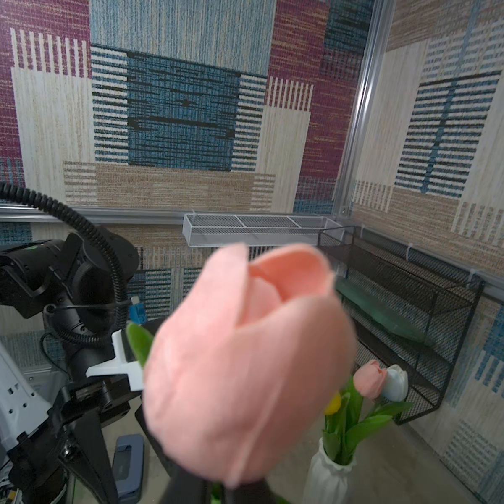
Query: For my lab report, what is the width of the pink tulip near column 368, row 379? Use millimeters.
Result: roughly 39 mm
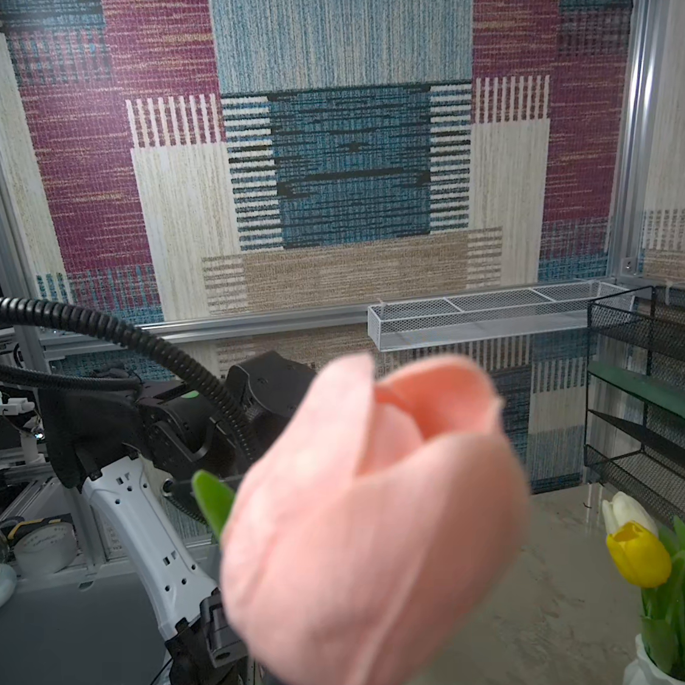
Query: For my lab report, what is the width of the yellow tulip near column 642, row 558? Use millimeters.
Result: roughly 33 mm
